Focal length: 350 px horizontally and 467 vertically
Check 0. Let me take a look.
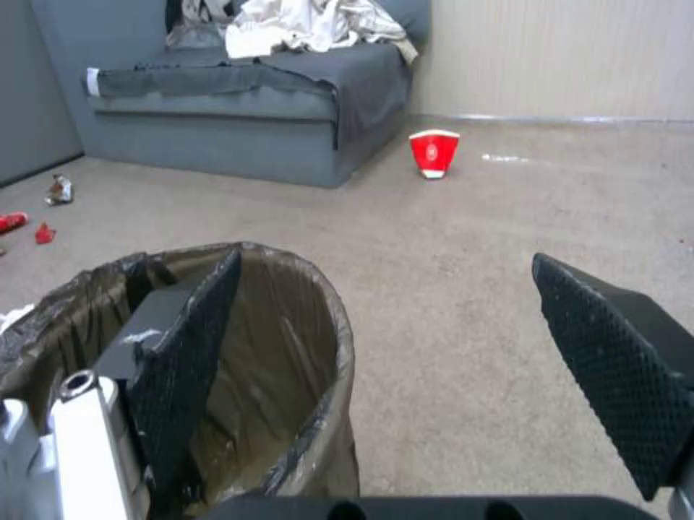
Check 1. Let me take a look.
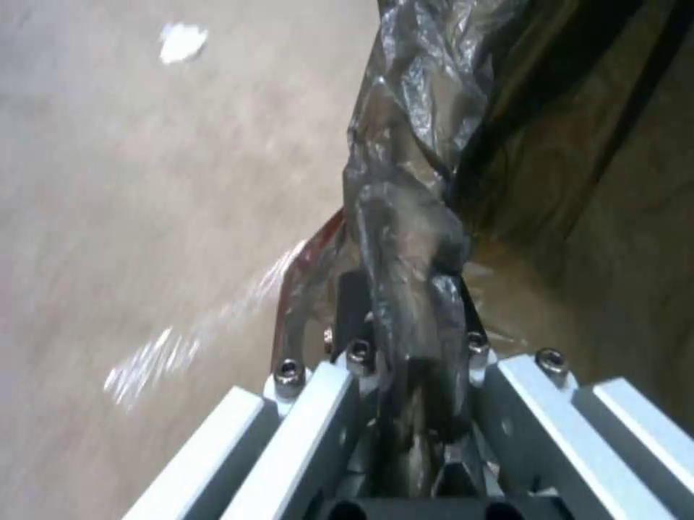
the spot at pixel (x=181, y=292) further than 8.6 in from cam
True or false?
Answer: True.
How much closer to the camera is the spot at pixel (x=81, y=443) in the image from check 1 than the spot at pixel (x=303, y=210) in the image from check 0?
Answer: 27.3 in.
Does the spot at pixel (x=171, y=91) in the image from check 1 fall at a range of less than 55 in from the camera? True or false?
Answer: True.
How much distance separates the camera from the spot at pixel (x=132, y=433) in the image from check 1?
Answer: Around 13.8 in.
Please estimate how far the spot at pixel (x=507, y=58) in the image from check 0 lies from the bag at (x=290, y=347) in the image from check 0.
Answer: Around 56.9 in.
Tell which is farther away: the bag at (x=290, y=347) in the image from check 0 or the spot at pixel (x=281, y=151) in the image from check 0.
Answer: The spot at pixel (x=281, y=151) in the image from check 0.
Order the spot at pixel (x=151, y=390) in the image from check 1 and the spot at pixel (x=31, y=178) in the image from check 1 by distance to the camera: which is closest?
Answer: The spot at pixel (x=151, y=390) in the image from check 1.
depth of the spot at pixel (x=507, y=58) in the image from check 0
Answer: Around 55.4 in.
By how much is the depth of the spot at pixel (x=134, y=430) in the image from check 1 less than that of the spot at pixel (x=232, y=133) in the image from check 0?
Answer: 33.7 in.
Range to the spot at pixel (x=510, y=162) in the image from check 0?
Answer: Around 45.0 in.
